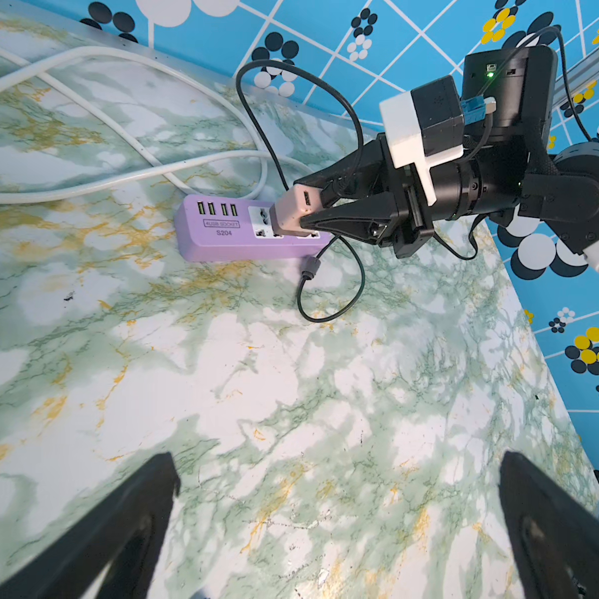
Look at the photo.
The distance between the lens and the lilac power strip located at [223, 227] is 314 millimetres.
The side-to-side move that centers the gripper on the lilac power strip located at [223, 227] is 100 millimetres to the left.
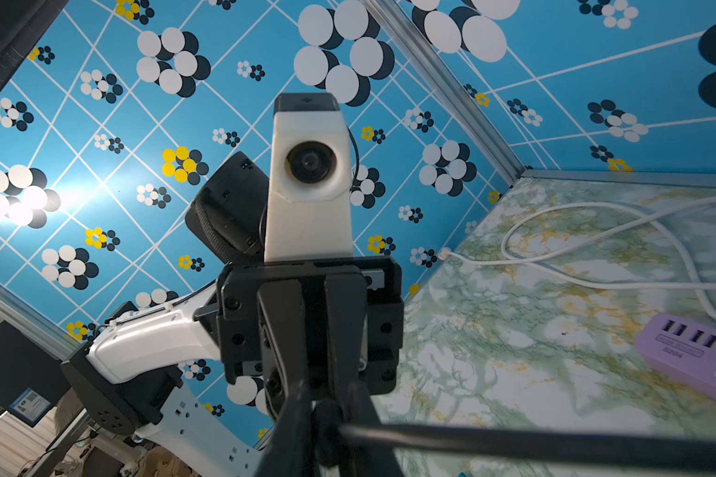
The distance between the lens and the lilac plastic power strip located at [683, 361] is 296 millimetres.
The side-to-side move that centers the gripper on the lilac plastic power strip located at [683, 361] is 346 millimetres to the right.
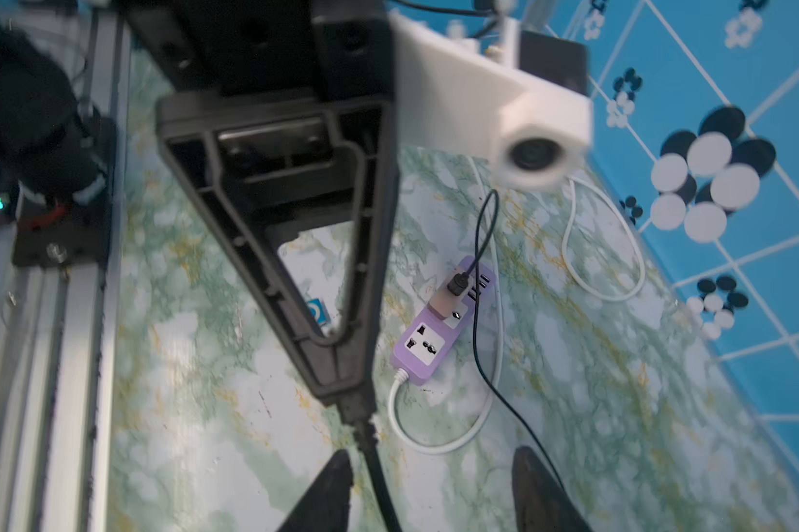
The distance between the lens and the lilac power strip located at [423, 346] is 353 millimetres.
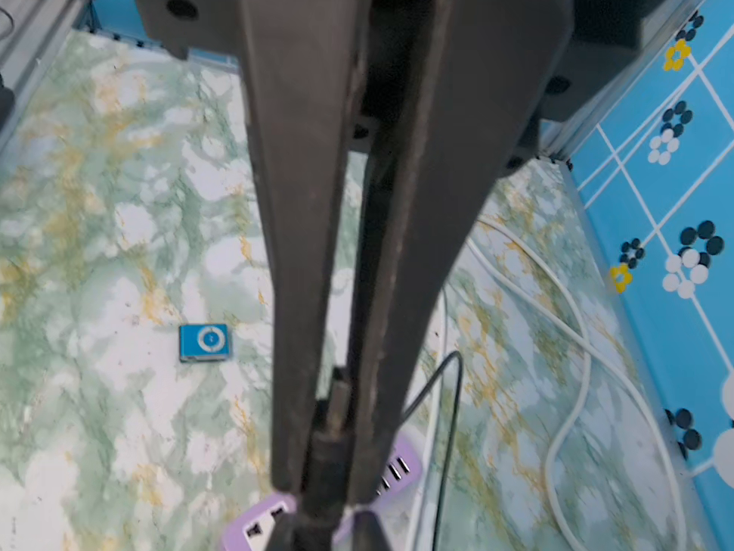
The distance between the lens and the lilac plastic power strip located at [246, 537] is 347 millimetres.
